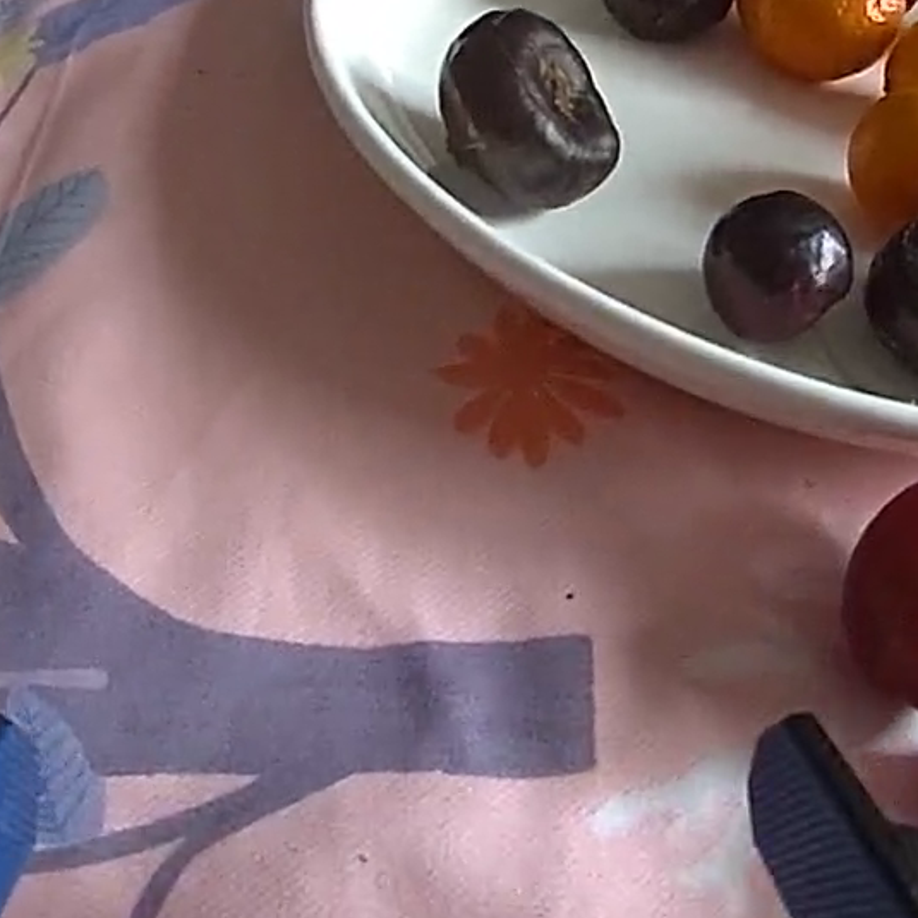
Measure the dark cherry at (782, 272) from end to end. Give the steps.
Actual size ≈ 2.6 cm
Edge pixels: (729, 211), (820, 317)
Size in the image = √((820 - 729)² + (317 - 211)²) = 140 px
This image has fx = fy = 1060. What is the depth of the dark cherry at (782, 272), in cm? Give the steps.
Depth = focal length · actual size / size in the image = 1060 · 2.6 / 140 = 19.7 cm
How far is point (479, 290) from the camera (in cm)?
20.9
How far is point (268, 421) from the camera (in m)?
0.191
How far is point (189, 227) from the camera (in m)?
0.219
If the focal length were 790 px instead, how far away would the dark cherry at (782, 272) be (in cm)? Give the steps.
Depth = focal length · actual size / size in the image = 790 · 2.6 / 140 = 14.7 cm
